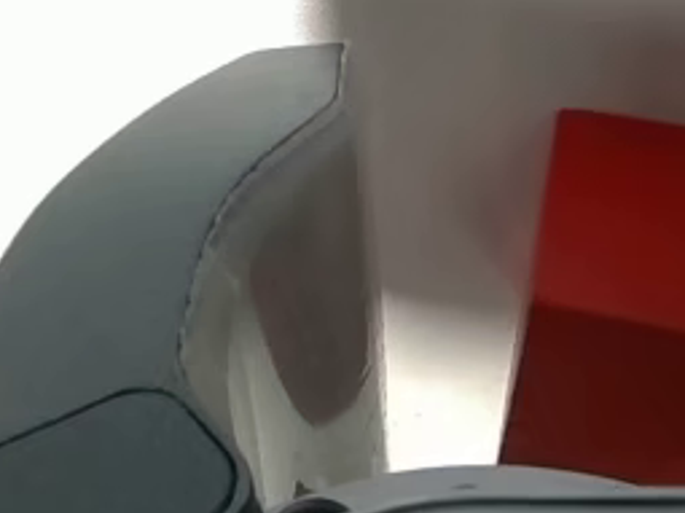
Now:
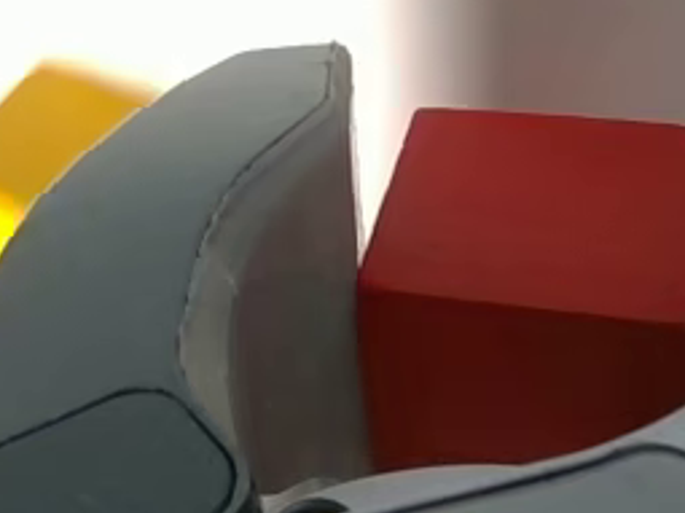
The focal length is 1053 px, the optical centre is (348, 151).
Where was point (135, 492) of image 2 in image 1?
on the gripper
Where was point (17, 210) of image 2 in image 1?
out of view
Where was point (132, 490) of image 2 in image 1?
on the gripper
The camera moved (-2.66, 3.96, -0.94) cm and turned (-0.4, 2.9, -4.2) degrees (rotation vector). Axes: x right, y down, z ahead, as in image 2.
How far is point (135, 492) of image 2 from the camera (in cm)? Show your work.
Match in image 1: it moves with the camera, so can't triangulate
Depth ≈ 6.8 cm
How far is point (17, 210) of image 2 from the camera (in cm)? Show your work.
Match in image 1: out of view, so can't triangulate
Depth ≈ 17.8 cm
